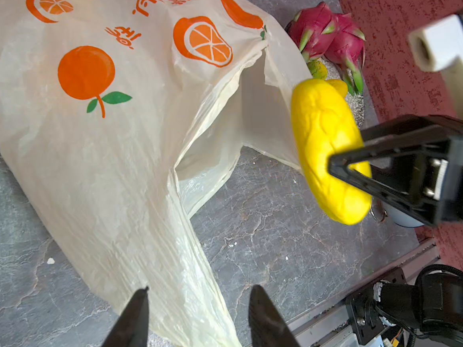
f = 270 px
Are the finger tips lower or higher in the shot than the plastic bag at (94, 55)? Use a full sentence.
In the shot, the finger tips appear lower than the plastic bag at (94, 55).

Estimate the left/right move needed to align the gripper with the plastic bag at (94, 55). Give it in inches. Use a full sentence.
The off-center distance of the plastic bag from the gripper centerline is 3.0 inches to the left.

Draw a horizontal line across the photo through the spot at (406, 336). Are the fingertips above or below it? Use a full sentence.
The fingertips appear above the spot at (406, 336) in the photo.

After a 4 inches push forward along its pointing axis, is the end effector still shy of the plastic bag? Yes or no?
Yes

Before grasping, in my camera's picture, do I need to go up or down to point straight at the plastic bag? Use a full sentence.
To line up on the plastic bag, the camera view shows the gripper should go up.

